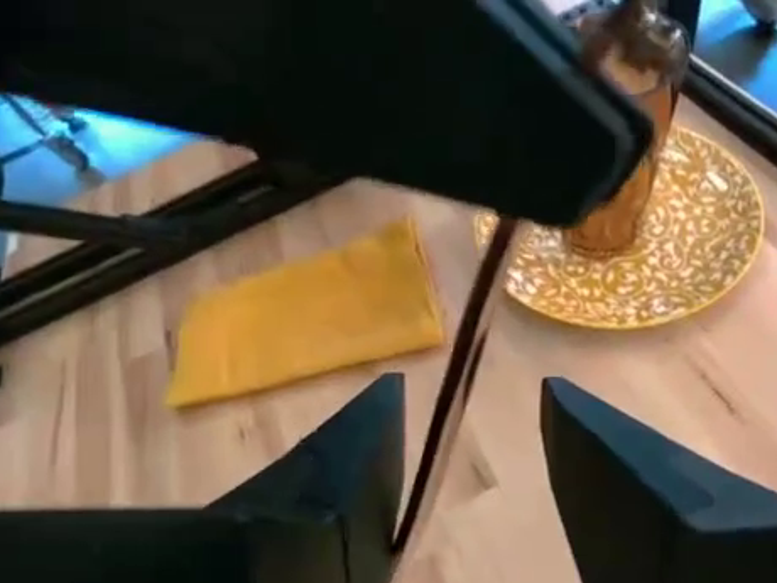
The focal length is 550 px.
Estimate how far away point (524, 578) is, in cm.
32.2
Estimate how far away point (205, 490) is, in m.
0.401
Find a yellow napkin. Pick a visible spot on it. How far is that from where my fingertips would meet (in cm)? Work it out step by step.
Where the fingertips would meet: at (477, 399), depth ≈ 10.9 cm
Yellow napkin: at (336, 311), depth ≈ 45.3 cm
Forward = object depth − fingertip depth = 45.3 − 10.9 = 34.4 cm
Right of the fingertips ≈ -8.3 cm
Down from the fingertips ≈ -1.4 cm
Straight-line distance = √(forward² + right² + down²) = √(34.4² + (-8.3)² + (-1.4)²) = 35.4 cm
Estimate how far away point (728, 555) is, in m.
0.052
